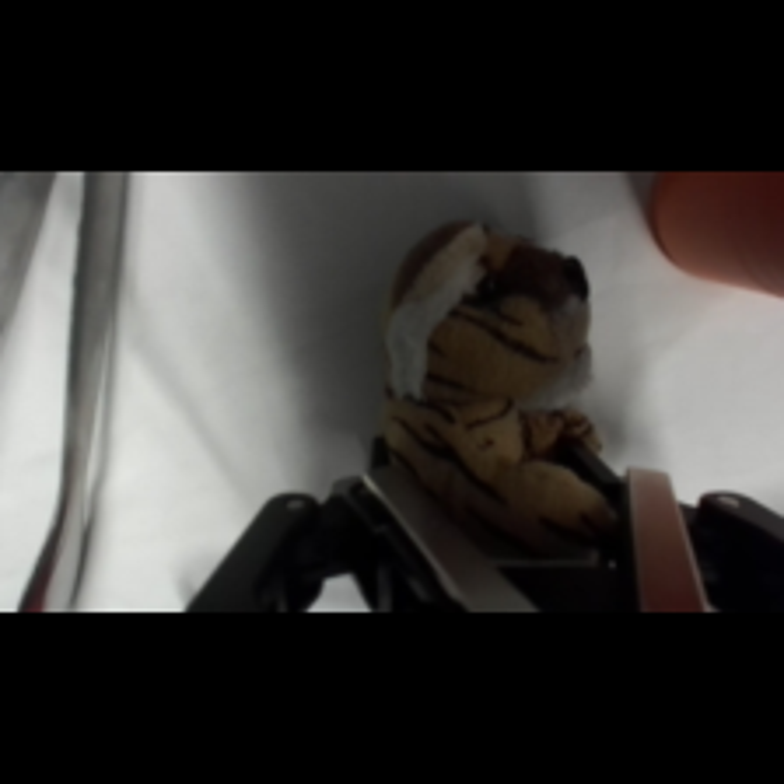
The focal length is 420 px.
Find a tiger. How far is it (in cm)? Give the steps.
Pixel: (484, 330)
Edge pixels: (473, 224), (506, 533)
Size in the image = sqrt((506 - 473)**2 + (533 - 224)**2) = 311 px
Physical size ~ 7.9 cm
Distance = focal length * physical size / size in the image = 420 * 7.9 / 311 = 10.7 cm
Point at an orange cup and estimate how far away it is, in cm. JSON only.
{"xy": [726, 225], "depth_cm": 11.4}
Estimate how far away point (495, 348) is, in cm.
10.4
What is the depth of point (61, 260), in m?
0.152
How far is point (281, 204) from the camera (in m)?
0.147
